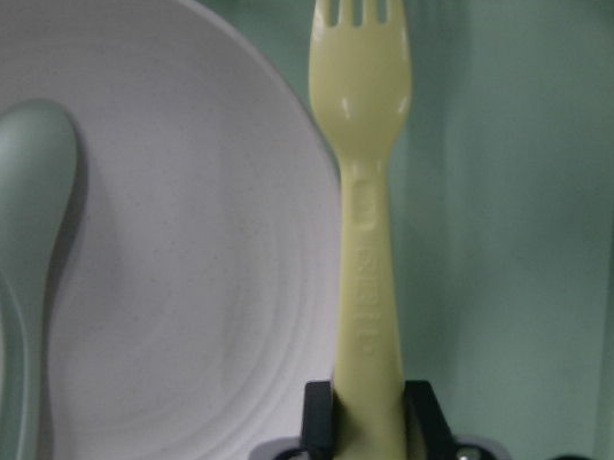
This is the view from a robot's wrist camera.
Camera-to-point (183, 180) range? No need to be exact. About 0.18 meters from the camera.
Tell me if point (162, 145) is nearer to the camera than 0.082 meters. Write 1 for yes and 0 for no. 0
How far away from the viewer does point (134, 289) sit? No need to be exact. Maybe 0.19 meters.
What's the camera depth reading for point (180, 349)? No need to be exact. Close to 0.19 meters.
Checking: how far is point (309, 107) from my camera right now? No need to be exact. About 0.18 meters.
